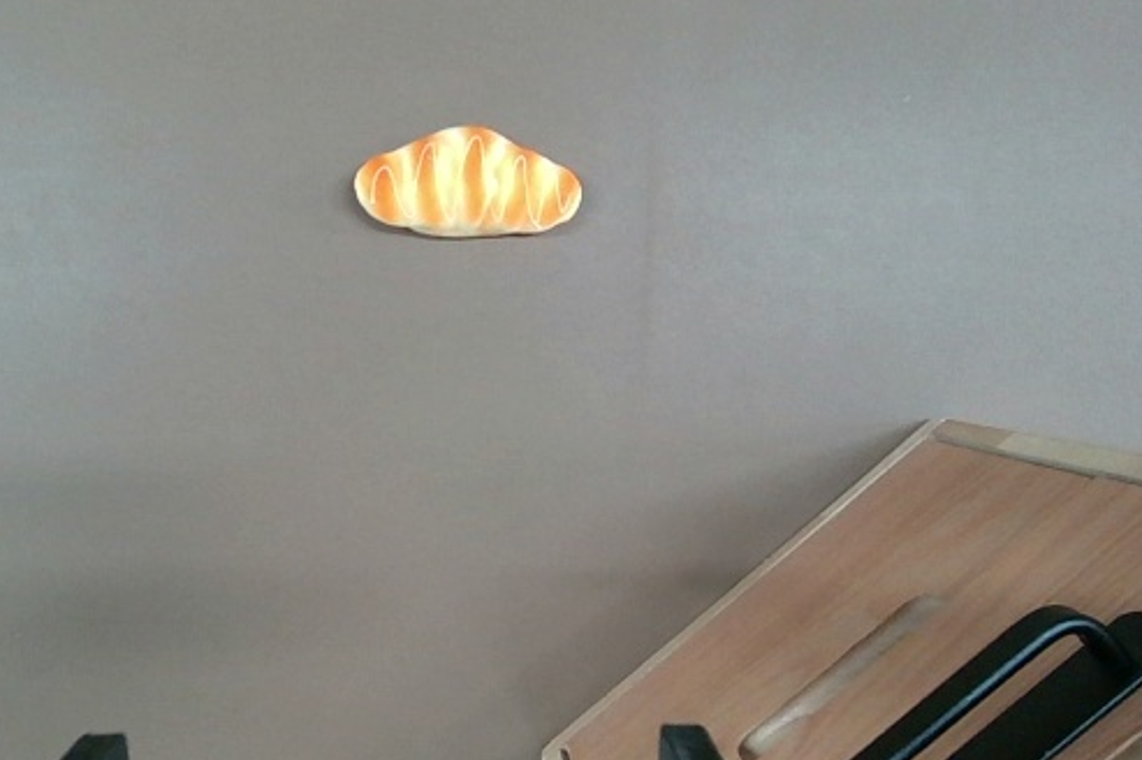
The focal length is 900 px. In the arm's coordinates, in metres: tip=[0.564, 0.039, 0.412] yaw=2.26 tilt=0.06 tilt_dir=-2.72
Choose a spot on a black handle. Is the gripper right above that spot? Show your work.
Black handle: at (1008, 726)
Where the gripper would land: (423, 428)
Gap right in the image ≈ 0.217 m
Gap up in the image ≈ -0.082 m
Image right, in the arm's axes = (cos(yaw), sin(yaw)) = (cos(2.26), sin(2.26)) = (-0.636, 0.772)
Image up, in the arm's axes = (-sin(yaw), cos(yaw)) = (-0.772, -0.636)
Move = gap right × image right + gap up × image up = 0.217 × (-0.636, 0.772) + (-0.082) × (-0.772, -0.636) = (-0.075, 0.220) m
New position = tip + move = (0.564, 0.039) + (-0.075, 0.220) = (0.489, 0.259) m
Length of the move = √((-0.075)² + 0.220²) = 0.232 m
Lined up (within 0.02 m)? 0.232 ≥ 0.02, so no
